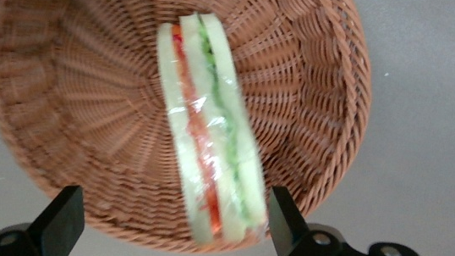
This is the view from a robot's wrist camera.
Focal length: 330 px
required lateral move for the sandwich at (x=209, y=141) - Right.
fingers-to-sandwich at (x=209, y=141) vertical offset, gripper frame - 13 millimeters up.
